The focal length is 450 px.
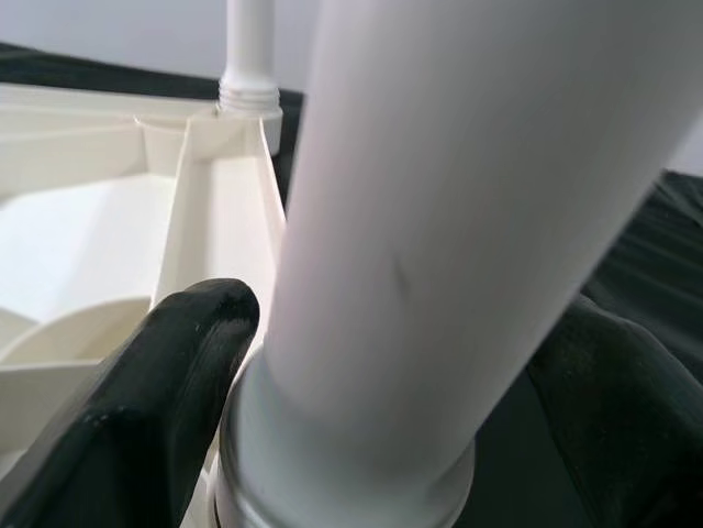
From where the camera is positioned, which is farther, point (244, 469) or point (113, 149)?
point (113, 149)

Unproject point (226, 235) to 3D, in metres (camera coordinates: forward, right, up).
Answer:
(0.289, -0.079, 0.015)

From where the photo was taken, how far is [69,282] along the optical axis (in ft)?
0.796

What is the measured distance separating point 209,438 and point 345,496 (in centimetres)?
2.3

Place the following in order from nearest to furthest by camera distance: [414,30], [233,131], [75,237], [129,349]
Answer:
[414,30] < [129,349] < [75,237] < [233,131]

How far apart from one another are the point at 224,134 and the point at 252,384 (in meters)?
0.326

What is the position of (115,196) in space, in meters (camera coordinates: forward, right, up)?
(0.320, -0.167, 0.045)

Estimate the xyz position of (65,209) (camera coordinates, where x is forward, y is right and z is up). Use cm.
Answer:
(29.7, -19.0, 3.3)

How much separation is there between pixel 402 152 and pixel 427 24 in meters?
0.011

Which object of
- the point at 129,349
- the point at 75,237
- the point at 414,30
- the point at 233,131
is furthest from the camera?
the point at 233,131

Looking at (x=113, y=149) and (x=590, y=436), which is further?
(x=113, y=149)

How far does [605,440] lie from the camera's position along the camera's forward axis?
0.066 metres

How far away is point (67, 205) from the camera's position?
11.89 inches

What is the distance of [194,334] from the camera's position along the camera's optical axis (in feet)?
0.222

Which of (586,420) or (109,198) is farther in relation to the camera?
(109,198)

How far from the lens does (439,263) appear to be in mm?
49

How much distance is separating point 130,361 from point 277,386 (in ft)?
0.067

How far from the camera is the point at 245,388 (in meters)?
0.072

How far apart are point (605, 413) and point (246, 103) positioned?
1.179 feet

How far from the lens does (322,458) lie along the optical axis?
6.3 cm

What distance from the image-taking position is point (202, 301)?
7.6 cm

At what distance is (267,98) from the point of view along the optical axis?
372mm
